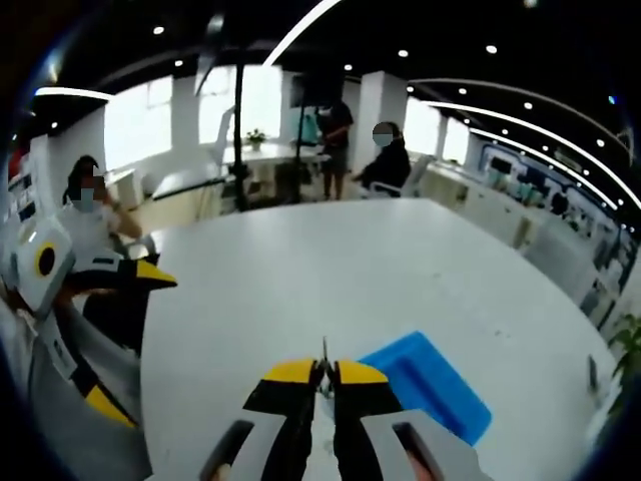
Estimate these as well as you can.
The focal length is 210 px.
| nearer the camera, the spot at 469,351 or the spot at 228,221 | the spot at 469,351 |
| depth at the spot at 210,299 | 0.337 metres |
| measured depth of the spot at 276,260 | 0.455 metres |
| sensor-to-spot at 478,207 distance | 1.984 metres |
